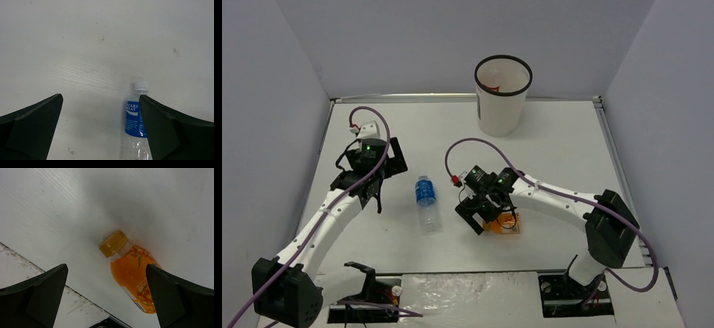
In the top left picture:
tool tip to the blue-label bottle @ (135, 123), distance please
14.0 centimeters
